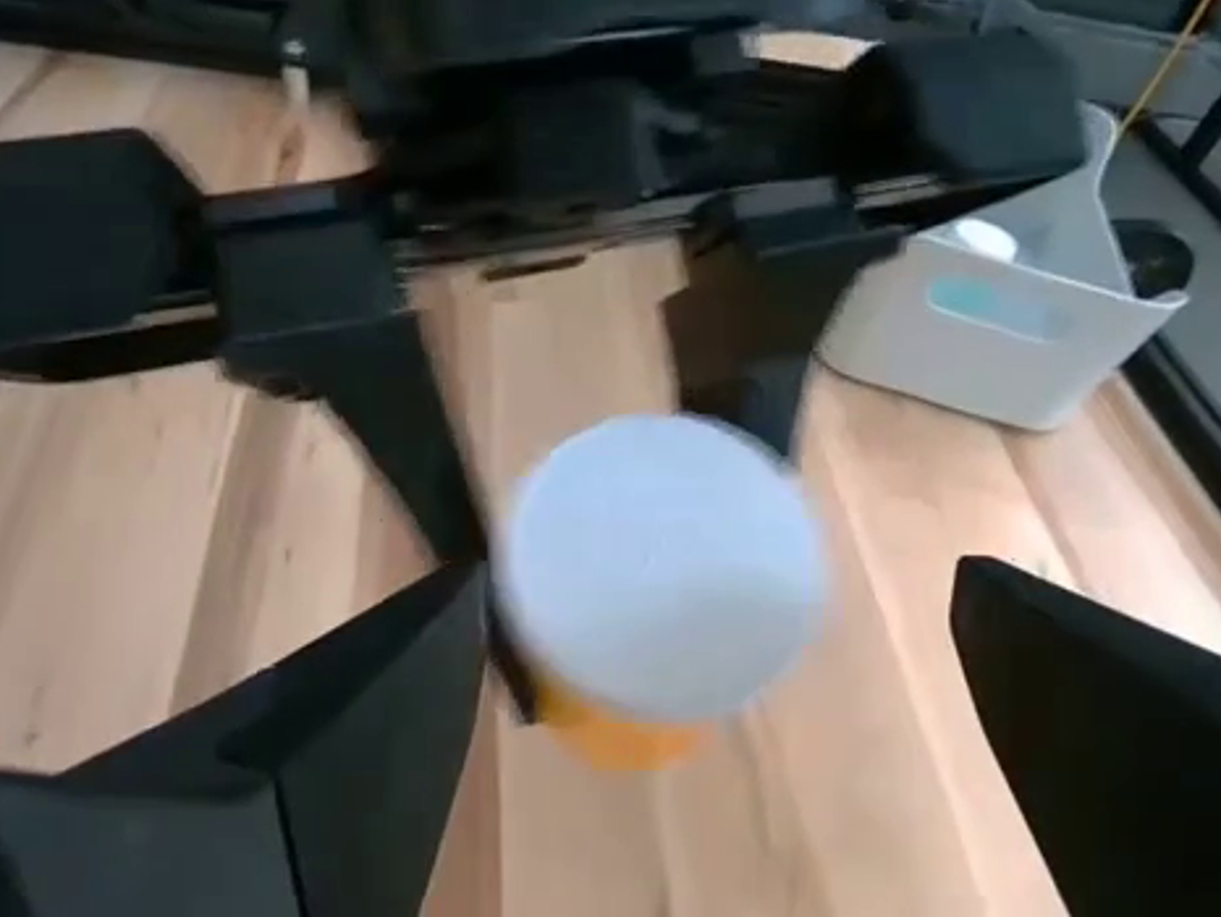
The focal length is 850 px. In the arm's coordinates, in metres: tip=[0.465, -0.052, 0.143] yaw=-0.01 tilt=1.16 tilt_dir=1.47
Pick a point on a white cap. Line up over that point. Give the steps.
White cap: at (661, 554)
Going straight down, the gripper lands at: (735, 591)
Offset right in the picture ≈ -0.010 m
Offset up in the picture ≈ 0.004 m
Picture right, in the arm's axes = (cos(yaw), sin(yaw)) = (cos(-0.01), sin(-0.01)) = (1.000, -0.010)
Picture up, in the arm's axes = (-sin(yaw), cos(yaw)) = (0.010, 1.000)
Move = offset right × picture right + offset up × picture up = -0.010 × (1.000, -0.010) + 0.004 × (0.010, 1.000) = (-0.010, 0.004) m
New position = tip + move = (0.465, -0.052) + (-0.010, 0.004) = (0.455, -0.048) m
Distance to move = √((-0.010)² + 0.004²) = 0.011 m
Already lined up (within 0.02 m)? 0.011 < 0.02, so yes
